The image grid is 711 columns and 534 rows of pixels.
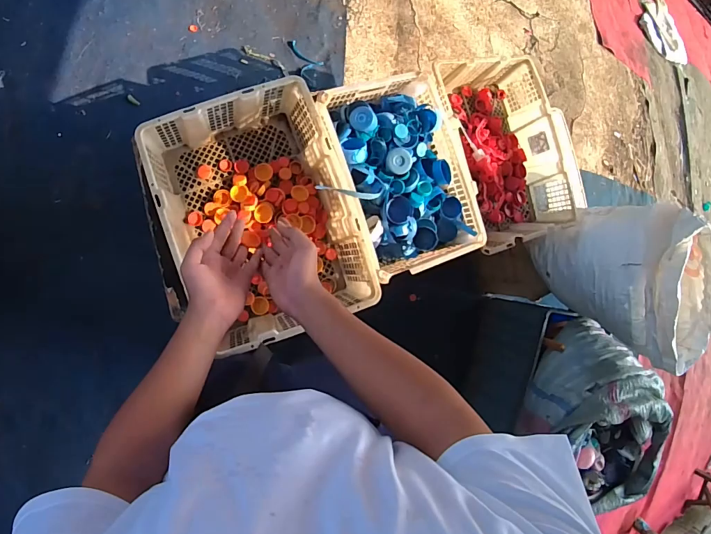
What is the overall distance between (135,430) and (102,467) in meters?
0.057

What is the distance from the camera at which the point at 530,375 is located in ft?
4.270

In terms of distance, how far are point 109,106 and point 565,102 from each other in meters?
2.113

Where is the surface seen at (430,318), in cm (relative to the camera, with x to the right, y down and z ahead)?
(31.1, 20.7, 173.0)

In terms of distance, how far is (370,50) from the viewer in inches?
61.17

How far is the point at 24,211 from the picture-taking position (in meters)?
1.185

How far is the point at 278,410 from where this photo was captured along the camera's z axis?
398 millimetres

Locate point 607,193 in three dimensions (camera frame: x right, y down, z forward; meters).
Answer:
(1.371, -0.354, 1.959)

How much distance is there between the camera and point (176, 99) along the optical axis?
4.386 ft

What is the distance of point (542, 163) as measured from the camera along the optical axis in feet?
3.753

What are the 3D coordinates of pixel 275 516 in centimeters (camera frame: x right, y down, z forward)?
(-4.1, 15.9, 23.7)

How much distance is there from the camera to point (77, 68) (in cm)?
119.8

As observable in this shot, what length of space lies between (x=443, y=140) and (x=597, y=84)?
1806mm

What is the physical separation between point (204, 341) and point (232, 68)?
125.1 cm

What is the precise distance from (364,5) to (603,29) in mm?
1747

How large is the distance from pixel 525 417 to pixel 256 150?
3.596 feet

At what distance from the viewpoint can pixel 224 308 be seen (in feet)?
1.726

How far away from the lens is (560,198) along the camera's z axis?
3.775 ft
